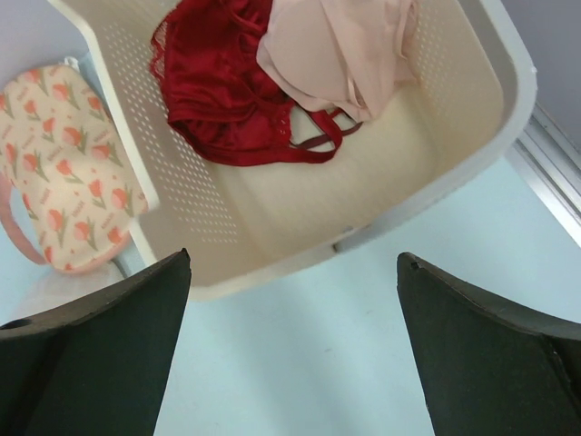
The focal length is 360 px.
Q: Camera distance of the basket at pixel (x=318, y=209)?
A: approx. 40.5 cm
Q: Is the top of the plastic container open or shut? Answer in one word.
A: Open
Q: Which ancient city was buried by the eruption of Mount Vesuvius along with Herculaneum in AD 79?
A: Pompeii was buried by the eruption.
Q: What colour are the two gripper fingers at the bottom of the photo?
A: The gripper fingers are black.
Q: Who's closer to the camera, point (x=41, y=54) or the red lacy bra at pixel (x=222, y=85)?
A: the red lacy bra at pixel (x=222, y=85)
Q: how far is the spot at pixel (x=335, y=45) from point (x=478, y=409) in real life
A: approx. 32.7 cm
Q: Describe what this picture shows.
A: A gripper's view looks down on a plastic basket holding a few pieces of clothing, with a flower-patterned fabric item lying beside it on a pale surface.
